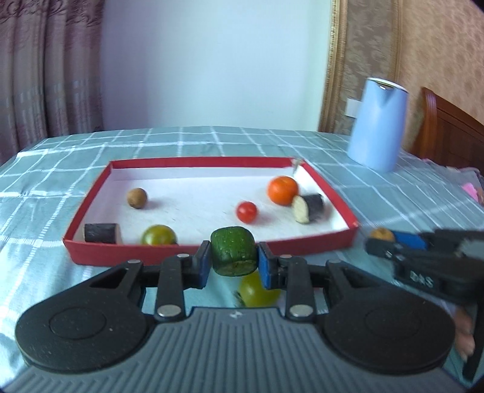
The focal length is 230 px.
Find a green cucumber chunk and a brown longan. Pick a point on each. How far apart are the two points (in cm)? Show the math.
Green cucumber chunk: pixel (233, 254), depth ≈ 12.8 cm
Brown longan: pixel (137, 198), depth ≈ 26.0 cm
Offset in the image plane ≈ 12.3 cm
Depth offset = 26.0 - 12.8 = 13.2 cm
Total distance = sqrt(offset in the image plane^2 + depth offset^2) = sqrt(12.3^2 + 13.2^2) = 18.0 cm
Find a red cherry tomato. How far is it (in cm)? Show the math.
Pixel: (246, 212)
Edge pixels: (238, 204), (254, 219)
Size in pixels = sqrt((254 - 238)^2 + (219 - 204)^2) = 22 px
True size ≈ 2.6 cm
Distance from the camera = focal length * true size / size in pixels = 230 * 2.6 / 22 = 27.2 cm
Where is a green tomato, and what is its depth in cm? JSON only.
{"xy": [159, 235], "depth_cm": 19.2}
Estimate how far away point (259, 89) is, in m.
1.045
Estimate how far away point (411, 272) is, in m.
0.123
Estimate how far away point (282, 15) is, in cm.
84.7
